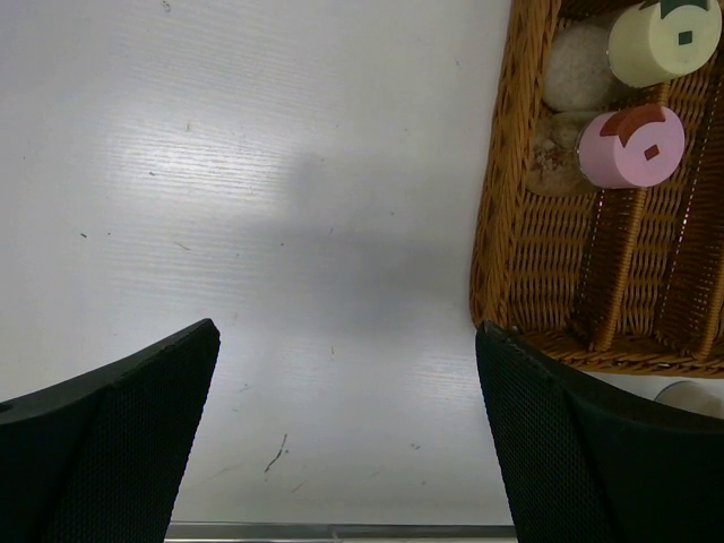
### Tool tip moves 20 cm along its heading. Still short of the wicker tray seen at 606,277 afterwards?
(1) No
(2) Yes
1

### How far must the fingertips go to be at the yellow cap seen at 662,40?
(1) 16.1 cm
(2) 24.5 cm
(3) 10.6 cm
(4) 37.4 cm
2

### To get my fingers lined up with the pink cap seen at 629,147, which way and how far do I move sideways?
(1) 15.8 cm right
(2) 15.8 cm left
1

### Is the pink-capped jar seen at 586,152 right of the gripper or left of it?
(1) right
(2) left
1

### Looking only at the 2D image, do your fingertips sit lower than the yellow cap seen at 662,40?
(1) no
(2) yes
2

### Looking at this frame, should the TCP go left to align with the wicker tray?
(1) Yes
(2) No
2

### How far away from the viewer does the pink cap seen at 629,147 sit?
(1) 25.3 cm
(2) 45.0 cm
1

